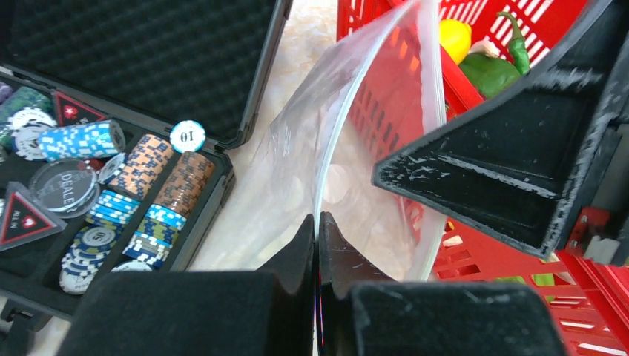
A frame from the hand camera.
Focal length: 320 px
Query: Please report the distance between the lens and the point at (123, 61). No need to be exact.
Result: 39 cm.
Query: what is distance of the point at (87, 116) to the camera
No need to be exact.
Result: 37 cm.
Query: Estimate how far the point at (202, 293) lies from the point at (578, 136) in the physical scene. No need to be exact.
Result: 12 cm.
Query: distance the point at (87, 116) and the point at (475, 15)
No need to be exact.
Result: 55 cm.
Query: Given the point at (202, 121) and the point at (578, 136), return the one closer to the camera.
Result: The point at (578, 136).
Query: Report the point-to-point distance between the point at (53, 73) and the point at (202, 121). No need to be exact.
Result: 20 cm.
